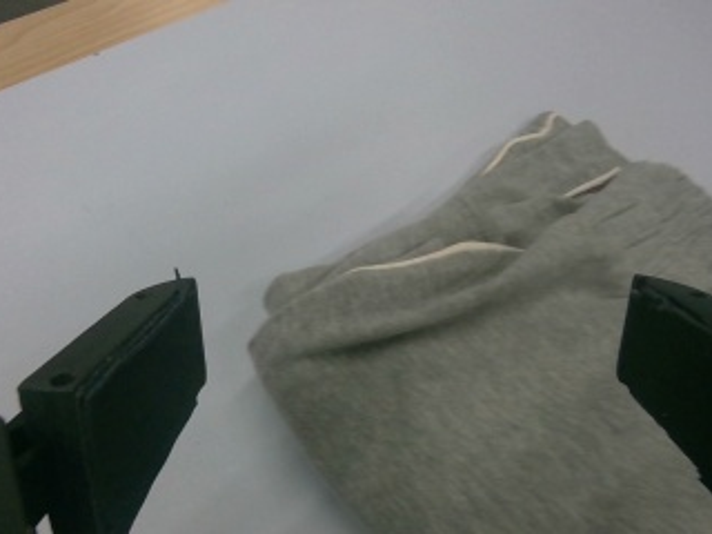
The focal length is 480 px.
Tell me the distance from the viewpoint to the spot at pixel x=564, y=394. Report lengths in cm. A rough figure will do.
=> The camera is 17 centimetres from the spot at pixel x=564, y=394.
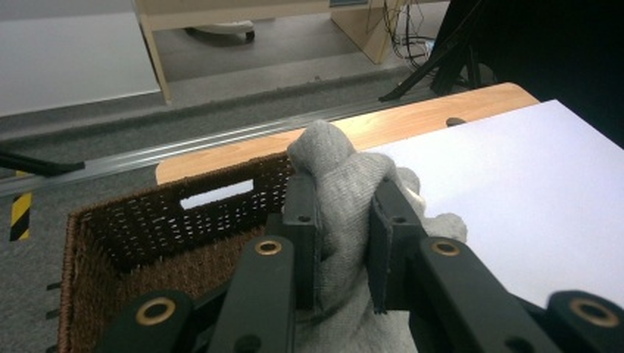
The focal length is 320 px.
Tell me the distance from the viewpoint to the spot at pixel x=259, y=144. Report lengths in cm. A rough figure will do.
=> The camera is 54 centimetres from the spot at pixel x=259, y=144.
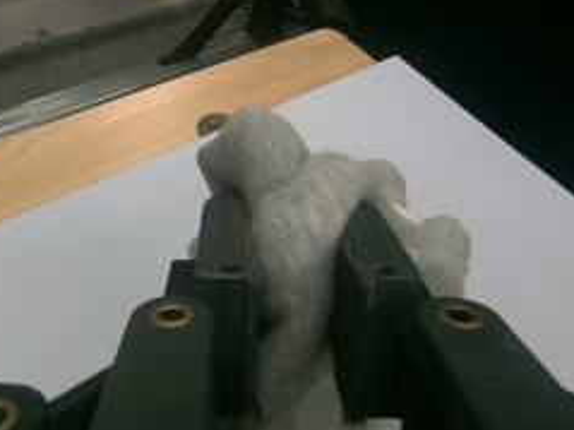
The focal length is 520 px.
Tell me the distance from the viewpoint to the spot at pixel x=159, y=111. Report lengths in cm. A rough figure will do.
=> The camera is 51 centimetres from the spot at pixel x=159, y=111.
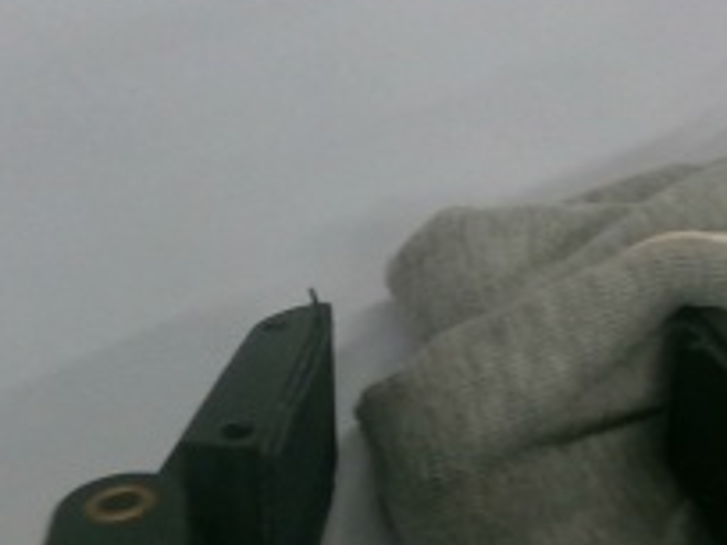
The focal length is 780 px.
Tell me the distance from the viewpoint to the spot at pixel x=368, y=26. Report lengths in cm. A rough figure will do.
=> The camera is 15 centimetres from the spot at pixel x=368, y=26.
